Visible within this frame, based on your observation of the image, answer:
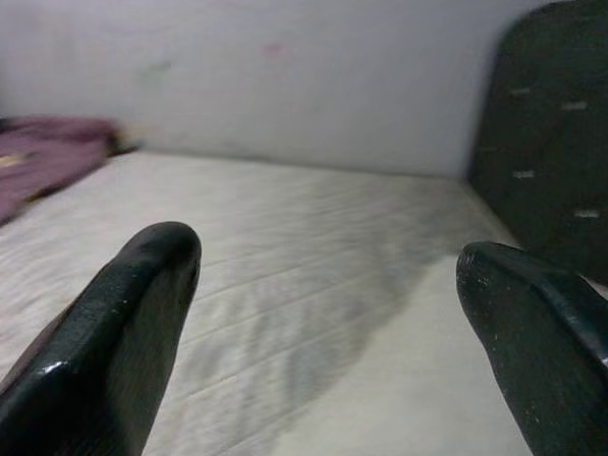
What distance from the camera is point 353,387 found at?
0.441 metres

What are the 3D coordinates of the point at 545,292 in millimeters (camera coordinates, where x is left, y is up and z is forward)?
(-41, -11, 70)

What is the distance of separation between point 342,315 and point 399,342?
25.3 cm

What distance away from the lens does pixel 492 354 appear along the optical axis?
88mm

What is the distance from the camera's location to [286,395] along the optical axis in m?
0.573

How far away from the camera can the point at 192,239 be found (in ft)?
0.324

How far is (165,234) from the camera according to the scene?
3.55 inches

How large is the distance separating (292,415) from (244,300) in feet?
0.857

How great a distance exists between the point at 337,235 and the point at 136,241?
3.092 feet

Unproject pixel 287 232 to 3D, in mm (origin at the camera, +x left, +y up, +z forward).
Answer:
(41, -12, 1014)

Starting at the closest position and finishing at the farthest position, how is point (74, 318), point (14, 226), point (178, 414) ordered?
point (74, 318) → point (178, 414) → point (14, 226)

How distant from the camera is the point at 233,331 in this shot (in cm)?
68.3

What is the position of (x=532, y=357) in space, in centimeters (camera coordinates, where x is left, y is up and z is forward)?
(-4.0, -2.3, 7.3)

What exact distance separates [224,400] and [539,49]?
104.4cm

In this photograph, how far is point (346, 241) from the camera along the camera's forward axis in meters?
0.991

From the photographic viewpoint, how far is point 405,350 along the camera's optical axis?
473 mm

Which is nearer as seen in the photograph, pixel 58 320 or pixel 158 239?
pixel 58 320

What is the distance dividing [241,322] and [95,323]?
2.182ft

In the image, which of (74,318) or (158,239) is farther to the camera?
(158,239)

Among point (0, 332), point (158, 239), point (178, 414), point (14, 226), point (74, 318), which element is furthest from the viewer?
point (14, 226)

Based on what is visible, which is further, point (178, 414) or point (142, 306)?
point (178, 414)

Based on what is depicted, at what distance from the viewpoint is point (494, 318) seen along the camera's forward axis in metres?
0.087

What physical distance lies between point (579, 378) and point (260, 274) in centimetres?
79.6
